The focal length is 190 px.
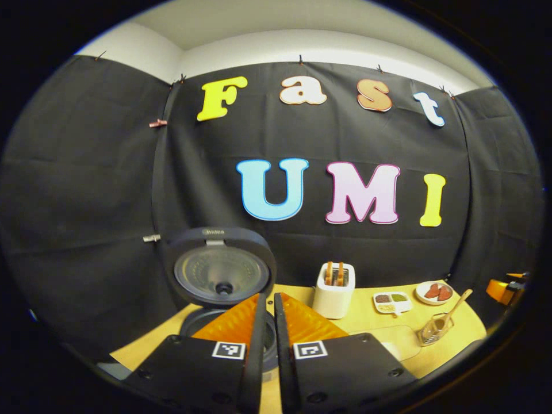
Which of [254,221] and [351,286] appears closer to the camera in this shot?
[351,286]

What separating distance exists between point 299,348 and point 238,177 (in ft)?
2.753

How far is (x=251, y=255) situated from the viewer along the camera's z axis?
0.342 meters

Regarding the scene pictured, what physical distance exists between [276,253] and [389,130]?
86.7 cm

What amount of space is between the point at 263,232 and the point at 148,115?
1.007 metres

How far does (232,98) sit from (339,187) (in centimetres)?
77.2

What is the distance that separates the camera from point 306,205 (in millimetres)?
791

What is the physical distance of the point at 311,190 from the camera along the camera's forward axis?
0.788m

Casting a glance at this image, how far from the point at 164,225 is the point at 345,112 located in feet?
3.814

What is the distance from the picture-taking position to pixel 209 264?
35.2 centimetres

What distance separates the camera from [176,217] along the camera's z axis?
2.902 ft

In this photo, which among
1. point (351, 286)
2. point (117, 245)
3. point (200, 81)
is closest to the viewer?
point (351, 286)

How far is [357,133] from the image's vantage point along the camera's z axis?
741 millimetres

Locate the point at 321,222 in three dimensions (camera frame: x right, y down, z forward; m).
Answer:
(0.199, 0.077, 0.777)

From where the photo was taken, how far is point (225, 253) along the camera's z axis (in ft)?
1.125

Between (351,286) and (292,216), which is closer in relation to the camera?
(351,286)

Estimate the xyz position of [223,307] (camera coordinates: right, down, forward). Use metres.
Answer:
(-0.126, 0.281, 0.377)

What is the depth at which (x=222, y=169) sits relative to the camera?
2.831ft

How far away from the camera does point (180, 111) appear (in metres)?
0.877

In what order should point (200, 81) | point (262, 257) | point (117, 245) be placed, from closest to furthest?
point (262, 257)
point (117, 245)
point (200, 81)

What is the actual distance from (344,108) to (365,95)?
170 millimetres

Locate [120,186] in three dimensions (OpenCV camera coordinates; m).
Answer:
(-0.737, -0.116, 0.637)

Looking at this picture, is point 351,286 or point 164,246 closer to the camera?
point 351,286
